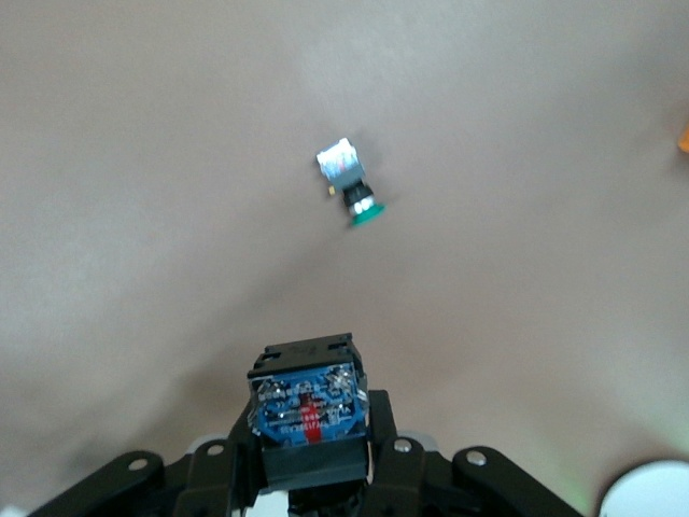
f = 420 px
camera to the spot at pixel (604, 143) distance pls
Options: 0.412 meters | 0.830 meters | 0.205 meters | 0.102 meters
0.412 meters
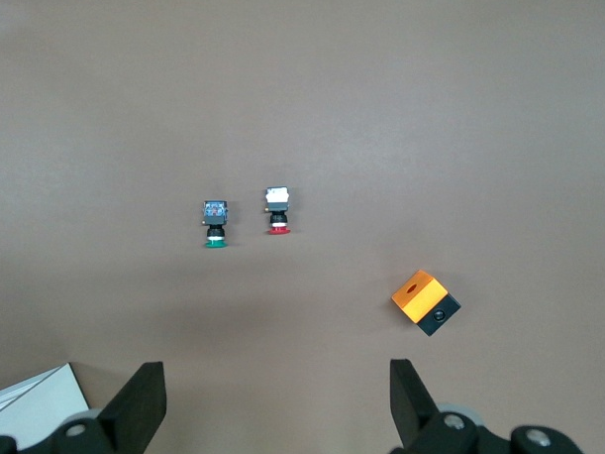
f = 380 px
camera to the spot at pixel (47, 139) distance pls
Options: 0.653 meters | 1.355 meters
0.653 meters
